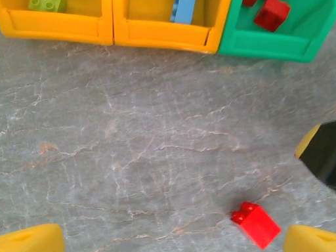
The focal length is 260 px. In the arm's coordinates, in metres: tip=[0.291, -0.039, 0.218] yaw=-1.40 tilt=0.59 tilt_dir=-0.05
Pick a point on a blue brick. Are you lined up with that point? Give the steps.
Blue brick: at (186, 2)
Going straight down, the gripper lands at: (148, 193)
Gap right in the picture ≈ 0.043 m
Gap up in the picture ≈ 0.221 m
Picture right, in the arm's axes = (cos(yaw), sin(yaw)) = (cos(-1.40), sin(-1.40)) = (0.170, -0.985)
Picture up, in the arm's axes = (-sin(yaw), cos(yaw)) = (0.985, 0.170)
Move = gap right × picture right + gap up × picture up = 0.043 × (0.170, -0.985) + 0.221 × (0.985, 0.170) = (0.225, -0.005) m
New position = tip + move = (0.291, -0.039) + (0.225, -0.005) = (0.516, -0.044) m
Distance to move = √(0.225² + (-0.005)²) = 0.225 m
Lined up (within 0.02 m)? 0.225 ≥ 0.02, so no
